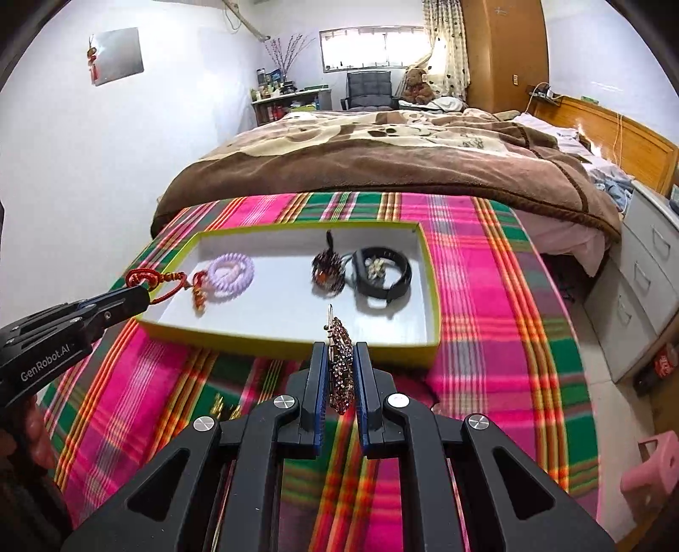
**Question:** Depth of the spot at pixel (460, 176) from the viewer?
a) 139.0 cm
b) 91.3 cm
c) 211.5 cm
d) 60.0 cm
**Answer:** d) 60.0 cm

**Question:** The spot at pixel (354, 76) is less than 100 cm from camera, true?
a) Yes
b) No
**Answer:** b) No

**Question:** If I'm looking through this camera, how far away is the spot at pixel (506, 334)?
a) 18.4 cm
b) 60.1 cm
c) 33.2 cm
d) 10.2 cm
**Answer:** a) 18.4 cm

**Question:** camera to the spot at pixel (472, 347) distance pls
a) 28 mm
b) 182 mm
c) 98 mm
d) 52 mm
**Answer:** b) 182 mm

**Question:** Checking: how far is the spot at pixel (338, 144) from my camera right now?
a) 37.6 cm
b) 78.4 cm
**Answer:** b) 78.4 cm

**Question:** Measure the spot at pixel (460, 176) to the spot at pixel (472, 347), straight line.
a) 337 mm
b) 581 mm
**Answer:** b) 581 mm

